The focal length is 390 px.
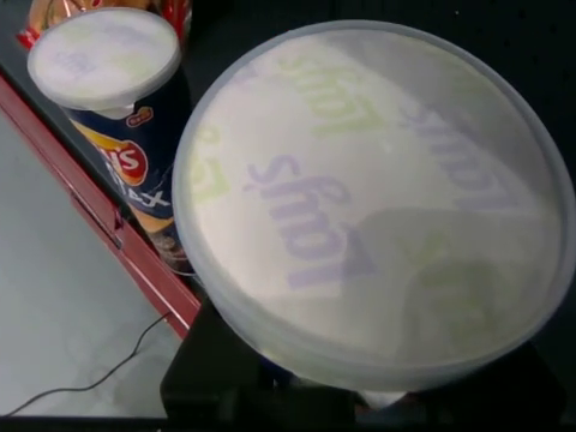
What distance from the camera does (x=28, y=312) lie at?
49.70 inches

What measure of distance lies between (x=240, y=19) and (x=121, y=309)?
100.4 centimetres

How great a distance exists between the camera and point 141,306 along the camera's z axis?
1247mm

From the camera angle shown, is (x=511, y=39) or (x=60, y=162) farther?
(x=60, y=162)

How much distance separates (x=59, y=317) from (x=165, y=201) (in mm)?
1227

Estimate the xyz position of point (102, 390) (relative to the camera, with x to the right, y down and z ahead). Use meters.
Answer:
(-0.532, 0.503, 1.153)

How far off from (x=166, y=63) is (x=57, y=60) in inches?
1.99

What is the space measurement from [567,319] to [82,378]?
4.105ft

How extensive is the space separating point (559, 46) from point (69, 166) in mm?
473

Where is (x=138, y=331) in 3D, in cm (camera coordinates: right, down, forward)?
(-45.3, 35.3, 121.6)

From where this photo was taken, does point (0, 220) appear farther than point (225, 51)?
Yes

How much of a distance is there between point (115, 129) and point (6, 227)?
1.50m

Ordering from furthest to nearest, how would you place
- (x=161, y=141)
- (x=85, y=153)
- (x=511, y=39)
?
(x=85, y=153) > (x=511, y=39) > (x=161, y=141)

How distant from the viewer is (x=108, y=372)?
117.4cm

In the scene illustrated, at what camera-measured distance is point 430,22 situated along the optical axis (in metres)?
0.35

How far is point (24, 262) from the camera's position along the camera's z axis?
133.8 centimetres

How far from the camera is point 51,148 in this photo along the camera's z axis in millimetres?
456

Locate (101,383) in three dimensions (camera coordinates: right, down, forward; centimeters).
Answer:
(-54.0, 48.6, 116.2)

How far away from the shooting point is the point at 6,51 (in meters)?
0.53

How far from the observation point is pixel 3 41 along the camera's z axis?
543 millimetres

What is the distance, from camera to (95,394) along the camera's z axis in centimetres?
115.1

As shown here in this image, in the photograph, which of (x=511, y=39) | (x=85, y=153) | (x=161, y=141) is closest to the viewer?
(x=161, y=141)

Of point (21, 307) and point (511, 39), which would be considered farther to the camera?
point (21, 307)
